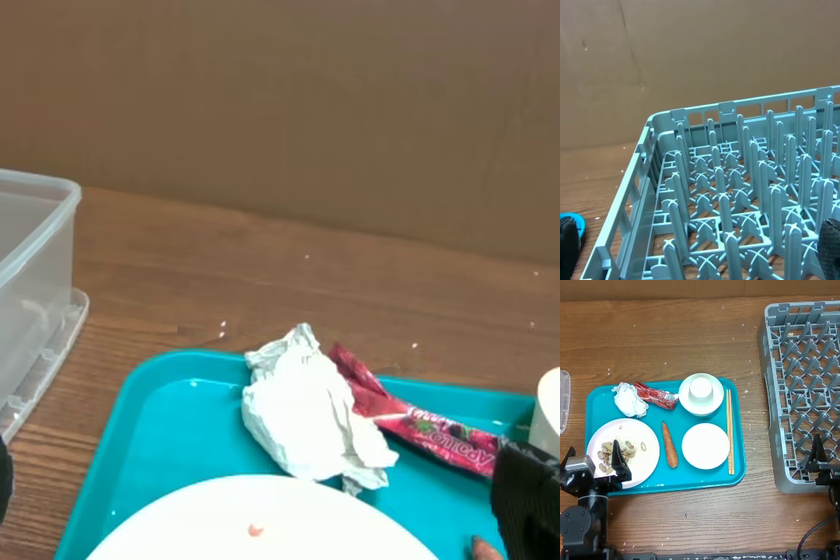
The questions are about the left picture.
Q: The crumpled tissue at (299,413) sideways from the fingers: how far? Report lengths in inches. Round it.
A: 1 in right
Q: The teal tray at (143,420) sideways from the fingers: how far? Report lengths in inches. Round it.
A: 3 in left
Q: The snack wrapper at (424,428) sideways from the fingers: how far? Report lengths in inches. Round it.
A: 4 in right
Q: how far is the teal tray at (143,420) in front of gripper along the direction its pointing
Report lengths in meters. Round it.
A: 0.17 m
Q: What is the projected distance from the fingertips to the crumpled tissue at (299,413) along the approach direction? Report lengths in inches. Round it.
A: 6 in
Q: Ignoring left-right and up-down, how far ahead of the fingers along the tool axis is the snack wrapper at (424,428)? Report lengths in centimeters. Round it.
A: 16 cm
